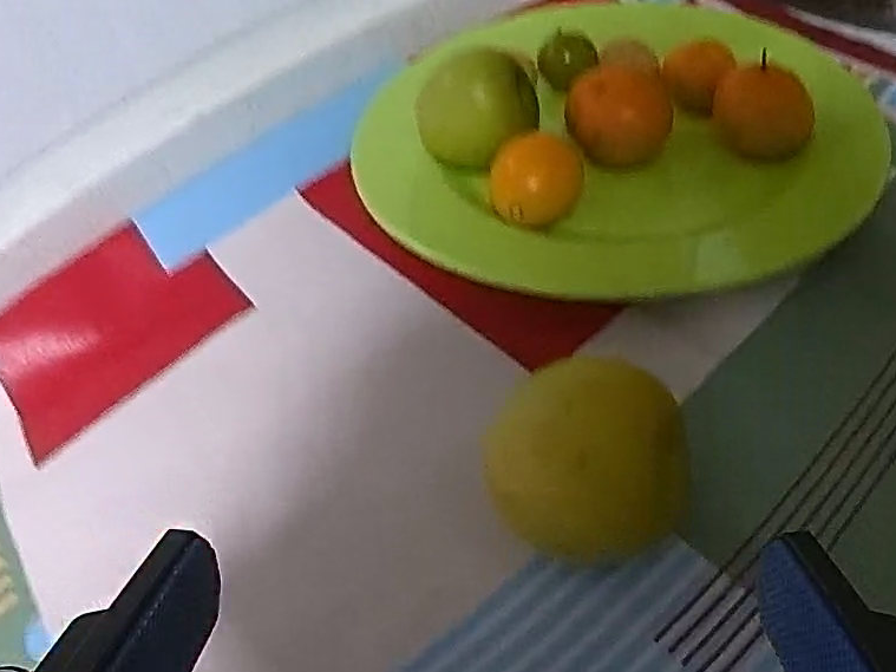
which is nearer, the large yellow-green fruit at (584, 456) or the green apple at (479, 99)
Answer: The large yellow-green fruit sits closer.
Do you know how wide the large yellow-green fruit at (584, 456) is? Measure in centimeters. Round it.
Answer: I'd put it at 5 cm.
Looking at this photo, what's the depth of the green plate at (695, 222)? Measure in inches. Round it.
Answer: Somewhere near 10 in.
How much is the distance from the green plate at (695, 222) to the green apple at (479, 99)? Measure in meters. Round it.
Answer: Close to 0.09 m.
